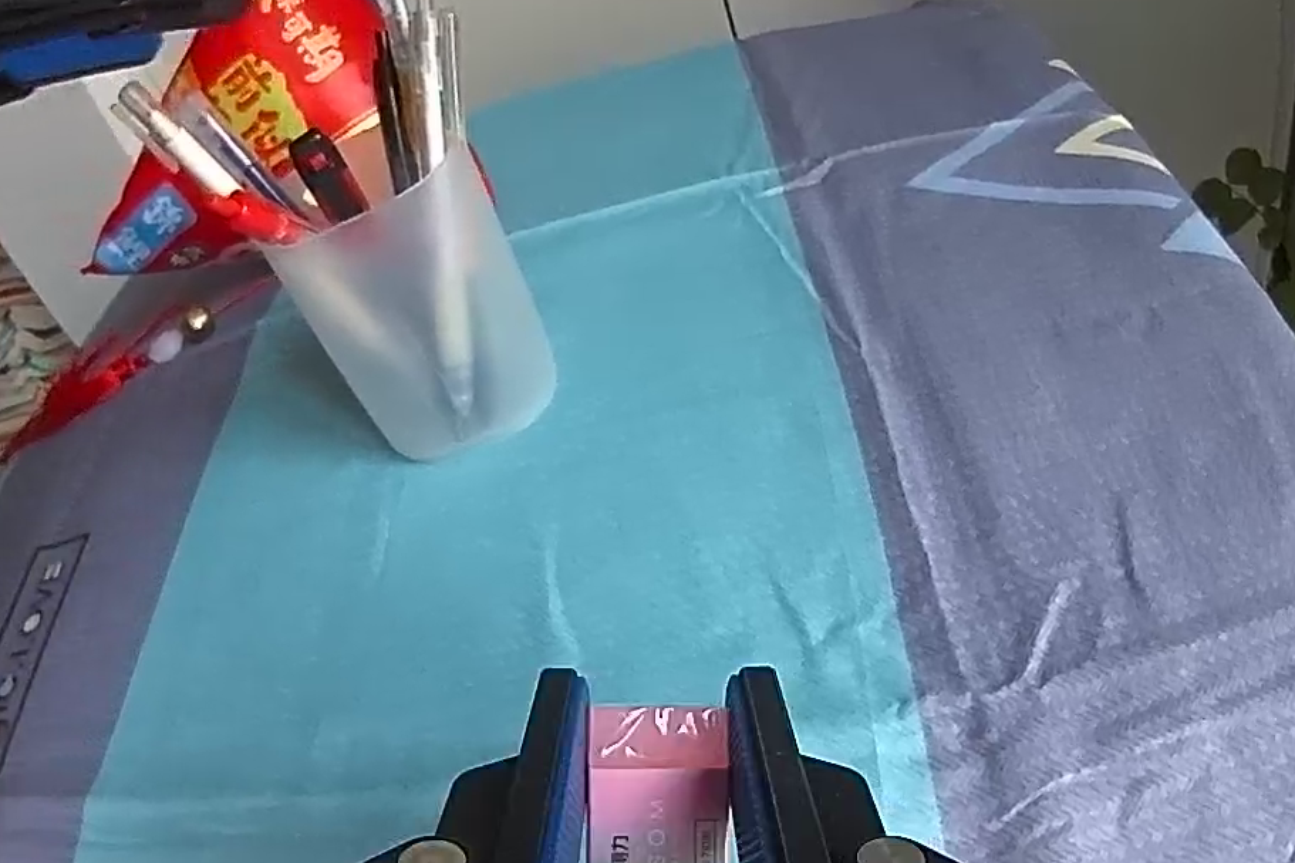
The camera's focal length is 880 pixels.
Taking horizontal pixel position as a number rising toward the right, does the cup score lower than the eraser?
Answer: yes
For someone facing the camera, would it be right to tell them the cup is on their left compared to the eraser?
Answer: no
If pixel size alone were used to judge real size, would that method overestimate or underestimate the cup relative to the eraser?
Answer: underestimate
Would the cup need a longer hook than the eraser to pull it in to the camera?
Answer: yes
